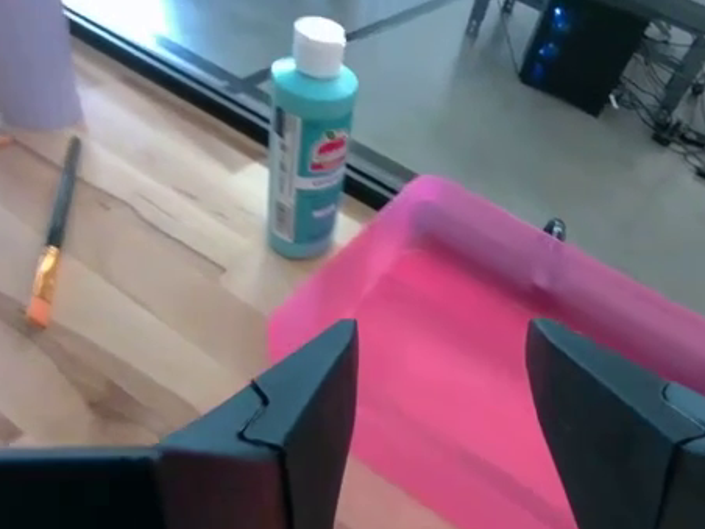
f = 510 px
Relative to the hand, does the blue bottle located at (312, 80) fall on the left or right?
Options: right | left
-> left
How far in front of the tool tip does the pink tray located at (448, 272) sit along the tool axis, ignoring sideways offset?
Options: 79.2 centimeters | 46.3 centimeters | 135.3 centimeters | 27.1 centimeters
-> 27.1 centimeters
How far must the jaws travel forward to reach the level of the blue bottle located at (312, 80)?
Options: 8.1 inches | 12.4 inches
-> 8.1 inches
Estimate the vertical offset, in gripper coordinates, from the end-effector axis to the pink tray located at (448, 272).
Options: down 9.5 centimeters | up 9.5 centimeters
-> down 9.5 centimeters
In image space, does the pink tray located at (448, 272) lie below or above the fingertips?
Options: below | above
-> above
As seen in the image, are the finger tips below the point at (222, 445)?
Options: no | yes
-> no
